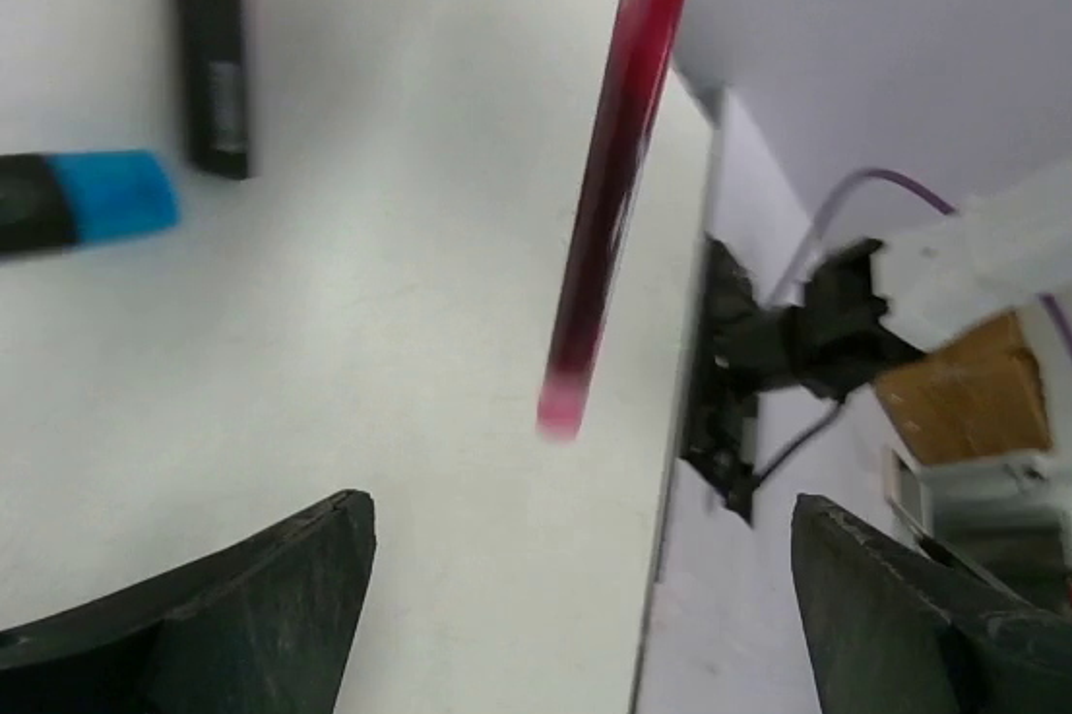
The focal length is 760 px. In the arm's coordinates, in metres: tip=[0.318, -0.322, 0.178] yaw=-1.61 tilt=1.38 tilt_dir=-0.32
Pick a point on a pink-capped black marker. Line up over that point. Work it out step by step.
Pink-capped black marker: at (221, 130)
Spot straight below the gripper: (174, 580)
Offset right in the picture ≈ -0.023 m (measured in the arm's xy plane; from this camera angle, the point appears right of the landing spot)
Offset up in the picture ≈ 0.153 m
Picture right, in the arm's axes = (cos(yaw), sin(yaw)) = (cos(-1.61), sin(-1.61)) = (-0.039, -0.999)
Picture up, in the arm's axes = (-sin(yaw), cos(yaw)) = (0.999, -0.039)
Move = offset right × picture right + offset up × picture up = -0.023 × (-0.039, -0.999) + 0.153 × (0.999, -0.039) = (0.154, 0.017) m
Target = tip + move = (0.318, -0.322) + (0.154, 0.017) = (0.472, -0.305) m
Distance to move = √(0.154² + 0.017²) = 0.155 m
Lined up before moving (within 0.02 m)? 0.155 ≥ 0.02, so no
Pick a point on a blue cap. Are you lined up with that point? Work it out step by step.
Blue cap: at (119, 193)
Spot straight below the gripper: (174, 580)
Offset right in the picture ≈ -0.048 m
Offset up in the picture ≈ 0.110 m
Picture right, in the arm's axes = (cos(yaw), sin(yaw)) = (cos(-1.61), sin(-1.61)) = (-0.039, -0.999)
Picture up, in the arm's axes = (-sin(yaw), cos(yaw)) = (0.999, -0.039)
Move = offset right × picture right + offset up × picture up = -0.048 × (-0.039, -0.999) + 0.110 × (0.999, -0.039) = (0.112, 0.044) m
Target = tip + move = (0.318, -0.322) + (0.112, 0.044) = (0.430, -0.278) m
Distance to move = √(0.112² + 0.044²) = 0.120 m
Lined up (within 0.02 m)? 0.120 ≥ 0.02, so no
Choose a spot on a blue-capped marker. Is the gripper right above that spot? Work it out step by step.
Blue-capped marker: at (74, 198)
Spot straight below the gripper: (174, 580)
Offset right in the picture ≈ -0.059 m
Offset up in the picture ≈ 0.102 m
Picture right, in the arm's axes = (cos(yaw), sin(yaw)) = (cos(-1.61), sin(-1.61)) = (-0.039, -0.999)
Picture up, in the arm's axes = (-sin(yaw), cos(yaw)) = (0.999, -0.039)
Move = offset right × picture right + offset up × picture up = -0.059 × (-0.039, -0.999) + 0.102 × (0.999, -0.039) = (0.104, 0.055) m
Target = tip + move = (0.318, -0.322) + (0.104, 0.055) = (0.422, -0.267) m
Distance to move = √(0.104² + 0.055²) = 0.118 m
Lined up (within 0.02 m)? 0.118 ≥ 0.02, so no
